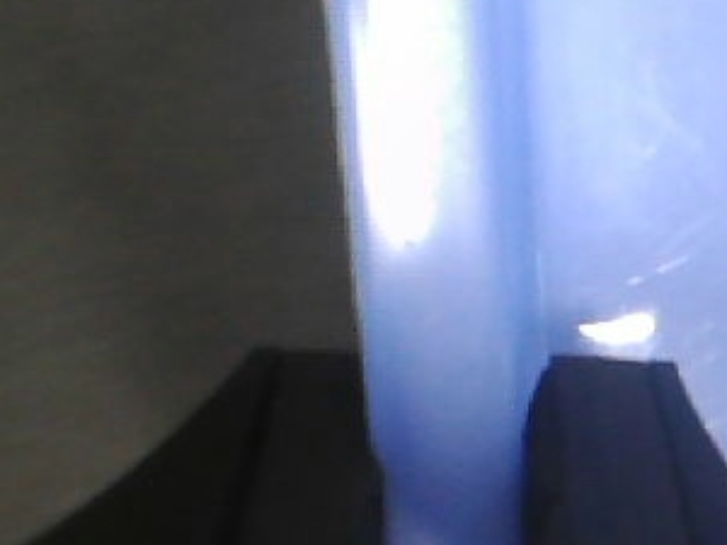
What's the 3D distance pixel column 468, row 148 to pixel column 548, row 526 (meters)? ~0.034m
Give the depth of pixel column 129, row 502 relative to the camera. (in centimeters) ~8.7cm
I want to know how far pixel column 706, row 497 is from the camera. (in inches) ~3.6in
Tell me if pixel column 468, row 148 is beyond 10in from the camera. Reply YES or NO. NO
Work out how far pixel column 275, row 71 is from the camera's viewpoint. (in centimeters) ~29.9cm
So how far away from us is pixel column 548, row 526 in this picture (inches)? ~3.6in
